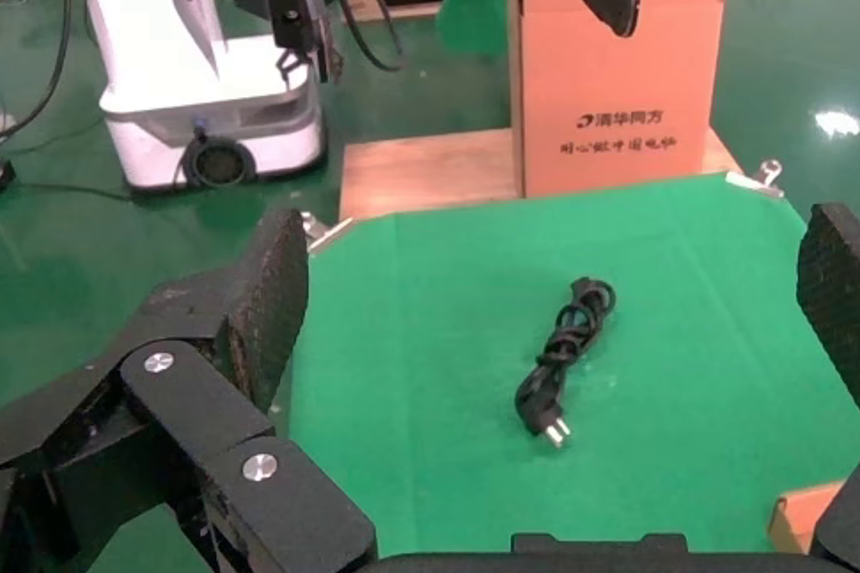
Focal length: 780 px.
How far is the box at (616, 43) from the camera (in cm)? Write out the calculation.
Actual size ≈ 40.0 cm
Edge pixels: (511, 48), (719, 39)
Size in pixels = √((719 − 511)² + (48 − 39)²) = 208 px
Distance = focal length × actual size ÷ size in pixels = 780 × 40.0 ÷ 208 = 150.0 cm
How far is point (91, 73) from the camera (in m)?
2.791
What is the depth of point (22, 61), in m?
2.859
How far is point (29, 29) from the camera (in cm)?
309.2
